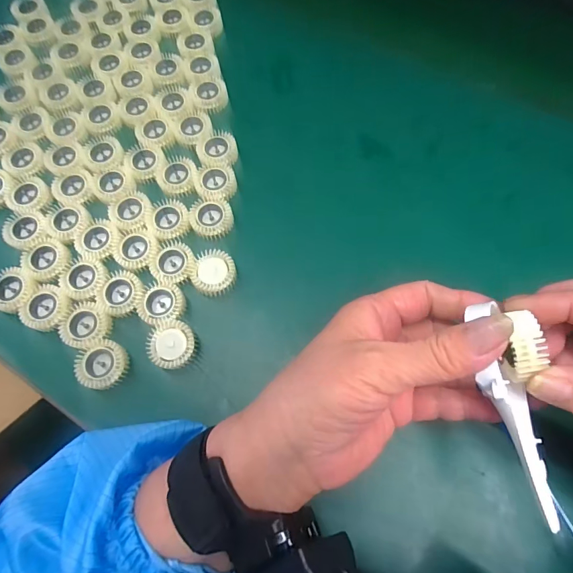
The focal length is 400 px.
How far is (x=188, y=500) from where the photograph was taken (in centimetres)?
17.6

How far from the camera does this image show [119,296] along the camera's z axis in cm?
28.5

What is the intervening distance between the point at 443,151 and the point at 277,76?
0.17 m

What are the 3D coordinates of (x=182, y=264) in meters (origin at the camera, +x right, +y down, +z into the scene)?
(-0.075, -0.016, 0.289)

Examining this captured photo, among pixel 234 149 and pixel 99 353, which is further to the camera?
pixel 234 149

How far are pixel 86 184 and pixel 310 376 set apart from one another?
25.9 cm

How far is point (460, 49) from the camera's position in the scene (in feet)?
1.29

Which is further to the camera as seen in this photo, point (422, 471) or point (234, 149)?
point (234, 149)

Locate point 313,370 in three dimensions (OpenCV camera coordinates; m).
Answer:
(0.012, 0.037, 0.176)

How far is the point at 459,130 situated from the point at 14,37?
431mm

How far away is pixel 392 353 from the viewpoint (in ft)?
0.56

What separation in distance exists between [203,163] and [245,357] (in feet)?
0.52

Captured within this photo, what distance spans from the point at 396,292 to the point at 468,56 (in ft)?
1.01

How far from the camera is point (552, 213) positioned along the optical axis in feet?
0.99

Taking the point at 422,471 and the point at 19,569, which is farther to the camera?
the point at 422,471

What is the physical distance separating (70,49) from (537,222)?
43.7 centimetres

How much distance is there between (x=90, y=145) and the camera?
33.6cm

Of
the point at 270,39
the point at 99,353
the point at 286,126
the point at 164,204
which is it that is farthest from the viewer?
the point at 270,39

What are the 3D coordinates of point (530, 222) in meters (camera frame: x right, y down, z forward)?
(0.184, -0.048, 0.299)

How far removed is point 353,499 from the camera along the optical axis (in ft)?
0.79

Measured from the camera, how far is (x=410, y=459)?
244 millimetres

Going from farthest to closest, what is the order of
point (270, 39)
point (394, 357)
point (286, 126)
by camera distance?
point (270, 39), point (286, 126), point (394, 357)

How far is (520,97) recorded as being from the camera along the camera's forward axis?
362mm
